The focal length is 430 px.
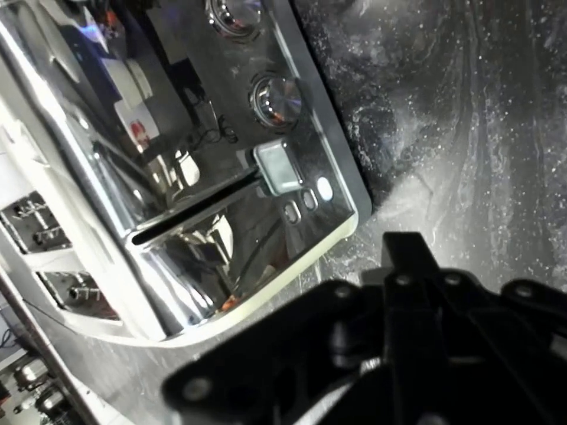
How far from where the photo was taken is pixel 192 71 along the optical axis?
249mm

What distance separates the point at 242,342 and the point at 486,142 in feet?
0.69

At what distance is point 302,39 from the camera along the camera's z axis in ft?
0.95

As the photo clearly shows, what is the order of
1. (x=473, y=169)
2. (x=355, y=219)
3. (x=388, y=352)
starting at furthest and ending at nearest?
1. (x=355, y=219)
2. (x=473, y=169)
3. (x=388, y=352)

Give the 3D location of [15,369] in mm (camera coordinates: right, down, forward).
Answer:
(-2427, 1432, 4178)

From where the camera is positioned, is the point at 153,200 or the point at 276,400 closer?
the point at 276,400

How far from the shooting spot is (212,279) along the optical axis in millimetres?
250

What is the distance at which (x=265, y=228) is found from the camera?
263mm

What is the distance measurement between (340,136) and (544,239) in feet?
0.49

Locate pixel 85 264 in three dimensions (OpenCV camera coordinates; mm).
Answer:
(-109, 29, 252)

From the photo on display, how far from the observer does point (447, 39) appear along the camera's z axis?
0.24 m

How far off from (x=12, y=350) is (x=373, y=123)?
4.85m

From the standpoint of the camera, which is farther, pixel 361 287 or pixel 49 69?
pixel 49 69

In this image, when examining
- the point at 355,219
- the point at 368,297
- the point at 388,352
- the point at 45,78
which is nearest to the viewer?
the point at 388,352

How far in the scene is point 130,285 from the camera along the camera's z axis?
24.5 centimetres

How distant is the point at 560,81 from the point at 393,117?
0.10 meters

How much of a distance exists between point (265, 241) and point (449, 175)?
0.418 ft

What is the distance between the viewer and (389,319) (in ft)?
0.33

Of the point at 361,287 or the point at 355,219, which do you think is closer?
the point at 361,287

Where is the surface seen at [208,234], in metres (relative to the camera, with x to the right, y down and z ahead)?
(-0.041, 0.012, 0.246)

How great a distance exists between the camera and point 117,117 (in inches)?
9.18

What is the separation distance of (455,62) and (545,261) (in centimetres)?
13.6

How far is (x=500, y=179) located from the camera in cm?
25.5
